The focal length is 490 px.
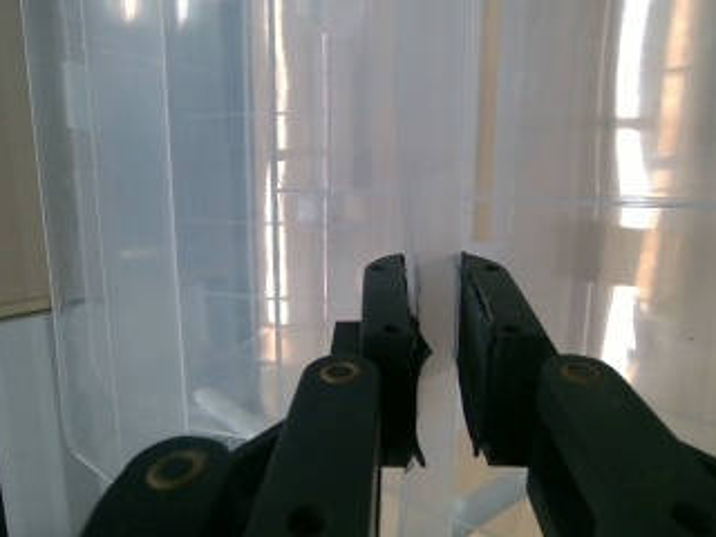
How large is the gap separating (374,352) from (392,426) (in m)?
0.014

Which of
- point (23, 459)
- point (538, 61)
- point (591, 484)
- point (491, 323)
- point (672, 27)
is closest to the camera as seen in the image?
point (591, 484)

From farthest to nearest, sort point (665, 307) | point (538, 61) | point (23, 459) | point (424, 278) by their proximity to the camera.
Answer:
point (23, 459), point (538, 61), point (665, 307), point (424, 278)

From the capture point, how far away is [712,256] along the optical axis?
0.718ft

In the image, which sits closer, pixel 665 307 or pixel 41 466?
pixel 665 307

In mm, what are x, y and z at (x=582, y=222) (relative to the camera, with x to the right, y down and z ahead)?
(123, -25, 259)

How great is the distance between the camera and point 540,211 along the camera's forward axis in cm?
27.1

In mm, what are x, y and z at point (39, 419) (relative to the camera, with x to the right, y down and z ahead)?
(-745, 354, 1166)

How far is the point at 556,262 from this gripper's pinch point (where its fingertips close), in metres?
0.187

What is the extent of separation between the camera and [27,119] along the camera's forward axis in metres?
1.111

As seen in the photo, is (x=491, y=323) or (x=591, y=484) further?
(x=491, y=323)

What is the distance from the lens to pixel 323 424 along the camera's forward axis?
6.6 centimetres

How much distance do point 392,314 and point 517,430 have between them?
30 mm

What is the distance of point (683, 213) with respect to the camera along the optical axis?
0.734 ft

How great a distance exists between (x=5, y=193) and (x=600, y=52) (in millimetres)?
1241

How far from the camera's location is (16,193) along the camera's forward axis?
3.647 ft

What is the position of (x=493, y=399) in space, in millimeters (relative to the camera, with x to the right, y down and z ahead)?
(24, 23, 83)

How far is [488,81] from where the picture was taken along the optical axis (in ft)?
0.900

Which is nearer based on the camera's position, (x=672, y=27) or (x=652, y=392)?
(x=672, y=27)

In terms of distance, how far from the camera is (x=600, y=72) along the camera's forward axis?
9.39 inches

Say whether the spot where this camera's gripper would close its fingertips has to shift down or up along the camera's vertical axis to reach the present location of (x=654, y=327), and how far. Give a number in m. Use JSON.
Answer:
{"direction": "down", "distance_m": 0.023}

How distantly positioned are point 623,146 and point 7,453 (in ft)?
4.485

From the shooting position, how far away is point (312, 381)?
0.075 meters

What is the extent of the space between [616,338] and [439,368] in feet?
0.609

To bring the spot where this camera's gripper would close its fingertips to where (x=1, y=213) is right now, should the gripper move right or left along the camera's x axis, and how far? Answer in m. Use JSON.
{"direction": "left", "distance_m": 0.794}

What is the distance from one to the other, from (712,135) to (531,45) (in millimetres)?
103

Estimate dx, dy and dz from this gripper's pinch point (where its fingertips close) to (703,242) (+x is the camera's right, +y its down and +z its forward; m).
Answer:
(0.148, -0.019, 0.108)
